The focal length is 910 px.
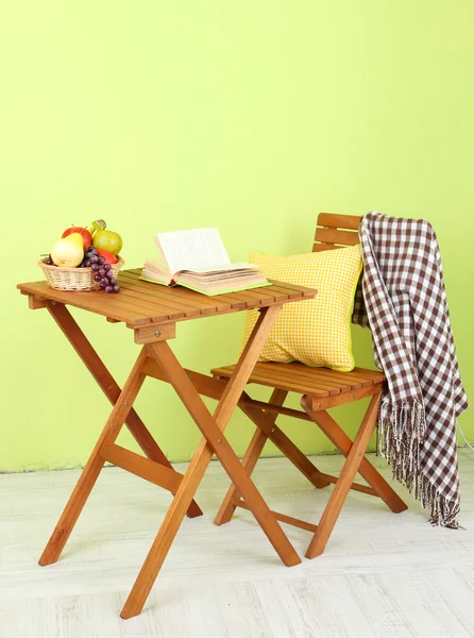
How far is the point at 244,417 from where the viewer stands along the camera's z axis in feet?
12.9

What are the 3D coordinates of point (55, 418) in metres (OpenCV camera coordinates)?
(-0.75, 0.41, 3.76)

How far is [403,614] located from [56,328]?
1815 mm

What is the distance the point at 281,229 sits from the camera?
3.82 meters

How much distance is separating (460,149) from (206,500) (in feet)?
6.04

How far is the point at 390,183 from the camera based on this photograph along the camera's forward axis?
388cm

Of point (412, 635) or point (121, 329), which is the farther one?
point (121, 329)

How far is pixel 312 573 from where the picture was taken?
2.85m

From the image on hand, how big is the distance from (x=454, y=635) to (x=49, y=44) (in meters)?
2.53

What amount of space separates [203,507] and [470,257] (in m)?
1.62

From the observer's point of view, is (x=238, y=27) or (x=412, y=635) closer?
(x=412, y=635)

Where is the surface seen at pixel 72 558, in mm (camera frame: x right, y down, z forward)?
(-535, 780, 2961)

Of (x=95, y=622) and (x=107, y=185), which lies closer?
(x=95, y=622)

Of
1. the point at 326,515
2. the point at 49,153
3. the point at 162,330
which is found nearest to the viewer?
the point at 162,330

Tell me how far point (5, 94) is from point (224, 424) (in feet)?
5.36

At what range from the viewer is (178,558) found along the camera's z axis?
296 cm

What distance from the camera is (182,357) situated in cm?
383

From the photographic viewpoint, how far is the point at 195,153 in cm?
368

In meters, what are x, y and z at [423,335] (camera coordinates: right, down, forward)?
(0.64, 0.06, 3.12)

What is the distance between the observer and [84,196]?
3.61m

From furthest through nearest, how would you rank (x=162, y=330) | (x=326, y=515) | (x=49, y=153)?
(x=49, y=153) → (x=326, y=515) → (x=162, y=330)

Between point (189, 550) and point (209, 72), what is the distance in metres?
1.86

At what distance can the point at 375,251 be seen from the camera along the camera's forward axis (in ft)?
10.6
